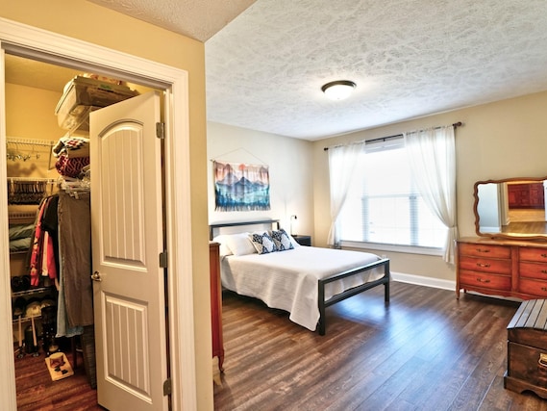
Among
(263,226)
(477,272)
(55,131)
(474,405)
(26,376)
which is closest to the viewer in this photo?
(474,405)

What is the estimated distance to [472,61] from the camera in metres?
2.78

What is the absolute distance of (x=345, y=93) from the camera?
3.26 m

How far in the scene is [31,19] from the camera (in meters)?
1.19

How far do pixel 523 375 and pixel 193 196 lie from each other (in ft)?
8.39

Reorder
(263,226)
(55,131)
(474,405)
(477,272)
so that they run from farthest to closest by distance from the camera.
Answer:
(263,226)
(477,272)
(55,131)
(474,405)

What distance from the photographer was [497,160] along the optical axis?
4015 mm

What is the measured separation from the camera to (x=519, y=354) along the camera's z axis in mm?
2107

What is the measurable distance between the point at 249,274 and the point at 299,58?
2.53 meters

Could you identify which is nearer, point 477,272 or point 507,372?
point 507,372

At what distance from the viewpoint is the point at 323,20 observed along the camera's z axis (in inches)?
82.4

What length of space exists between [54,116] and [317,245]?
15.8 ft

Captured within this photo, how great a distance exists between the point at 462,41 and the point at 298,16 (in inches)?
56.0

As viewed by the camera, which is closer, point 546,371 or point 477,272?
point 546,371

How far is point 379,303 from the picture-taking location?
155 inches

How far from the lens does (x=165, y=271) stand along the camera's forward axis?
1.64 metres

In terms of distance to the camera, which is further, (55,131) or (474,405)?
(55,131)

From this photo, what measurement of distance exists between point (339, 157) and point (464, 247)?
2.56 meters

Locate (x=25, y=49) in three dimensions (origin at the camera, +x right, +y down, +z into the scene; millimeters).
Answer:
(-1027, -644, 1198)

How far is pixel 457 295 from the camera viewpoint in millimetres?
4026

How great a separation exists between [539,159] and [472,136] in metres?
0.81

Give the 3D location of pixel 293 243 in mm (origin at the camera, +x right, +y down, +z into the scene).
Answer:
(325, 613, 4808)

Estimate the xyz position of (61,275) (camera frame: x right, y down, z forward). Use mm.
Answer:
(-1523, 503, 2079)
